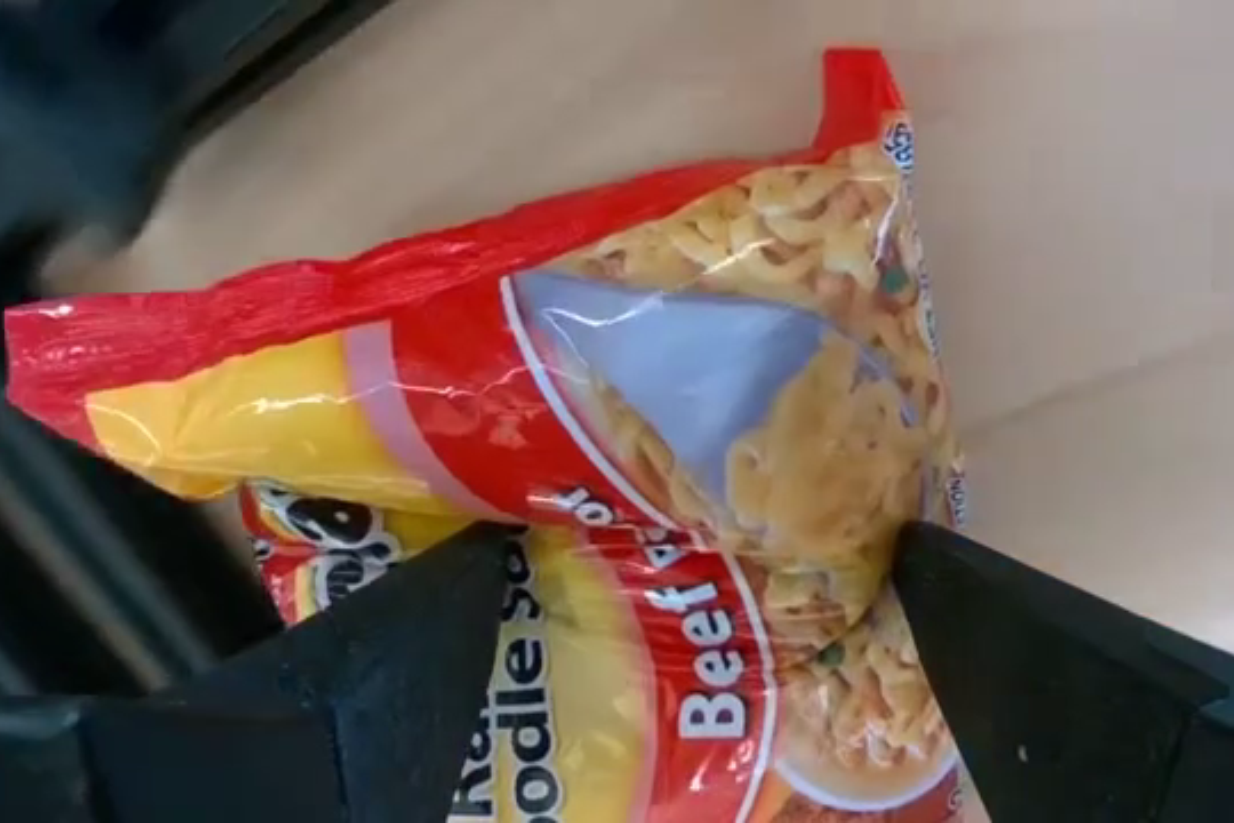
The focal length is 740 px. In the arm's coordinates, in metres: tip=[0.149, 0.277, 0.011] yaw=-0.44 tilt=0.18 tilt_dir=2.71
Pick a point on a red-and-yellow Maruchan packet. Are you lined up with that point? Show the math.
Red-and-yellow Maruchan packet: pixel (654, 723)
Going straight down, the gripper lands at: (701, 548)
Error right in the image ≈ -0.004 m
Error up in the image ≈ -0.018 m
Image right, in the arm's axes = (cos(yaw), sin(yaw)) = (cos(-0.44), sin(-0.44)) = (0.905, -0.426)
Image up, in the arm's axes = (-sin(yaw), cos(yaw)) = (0.426, 0.905)
Move = error right · image right + error up · image up = -0.004 · (0.905, -0.426) + (-0.018) · (0.426, 0.905) = (-0.011, -0.015) m
Target = tip + move = (0.149, 0.277) + (-0.011, -0.015) = (0.138, 0.262) m
Distance to move = √((-0.011)² + (-0.015)²) = 0.019 m
Lined up (within 0.02 m)? 0.019 < 0.02, so yes
